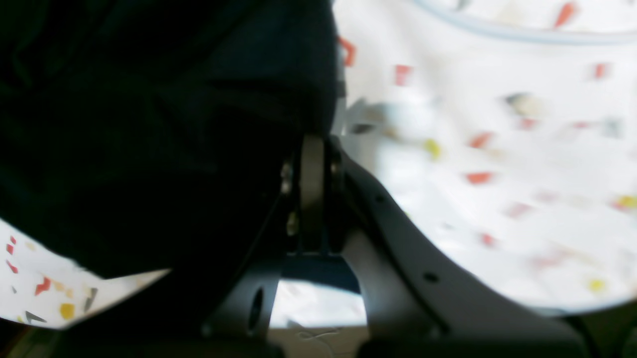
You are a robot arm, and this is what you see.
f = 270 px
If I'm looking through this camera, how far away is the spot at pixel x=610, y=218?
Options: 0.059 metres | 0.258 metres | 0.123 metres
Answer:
0.123 metres
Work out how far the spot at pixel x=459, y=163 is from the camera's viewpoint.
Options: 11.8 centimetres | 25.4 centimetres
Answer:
11.8 centimetres
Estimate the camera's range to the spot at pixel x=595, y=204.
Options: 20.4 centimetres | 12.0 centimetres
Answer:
12.0 centimetres
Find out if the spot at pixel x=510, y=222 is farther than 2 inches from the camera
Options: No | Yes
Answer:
Yes
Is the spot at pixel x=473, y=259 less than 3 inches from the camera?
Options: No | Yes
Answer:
No
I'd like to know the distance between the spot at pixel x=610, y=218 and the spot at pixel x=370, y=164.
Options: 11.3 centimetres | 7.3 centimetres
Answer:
11.3 centimetres
